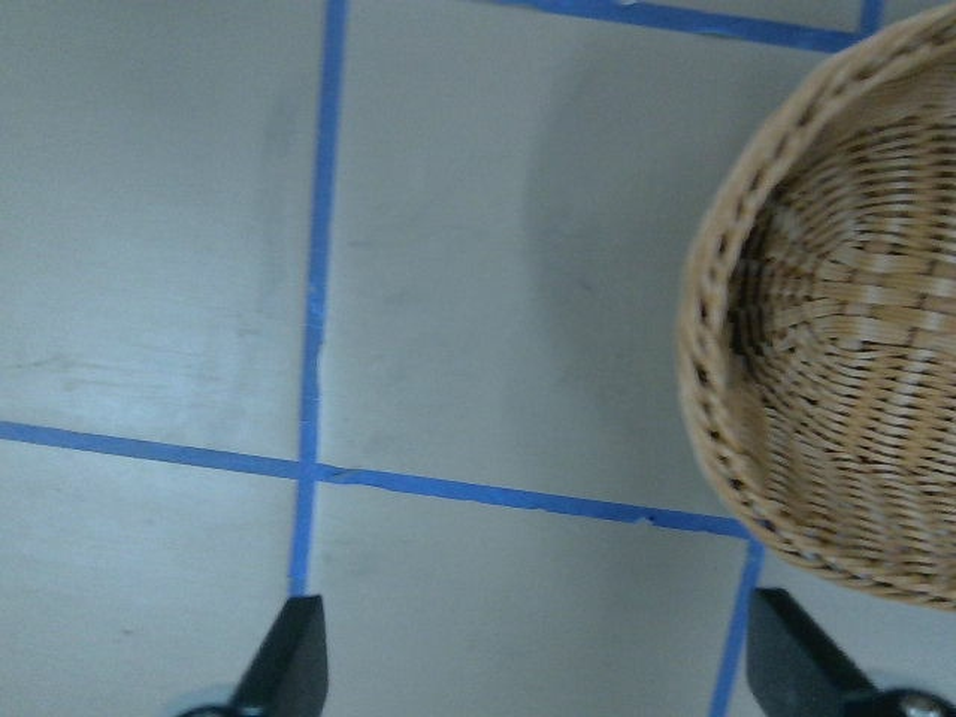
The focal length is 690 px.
Q: Before approaching the basket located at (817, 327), how far must I move horizontally and vertically to be lined up?
(A) 5.7 inches to the left, 2.1 inches down
(B) 5.7 inches to the left, 2.1 inches up
(C) 5.7 inches to the right, 2.1 inches down
(D) 5.7 inches to the right, 2.1 inches up
A: D
Q: Compute the distance along the gripper's forward axis from the finger tips to the basket.
(A) 11.3 inches
(B) 6.8 inches
A: B
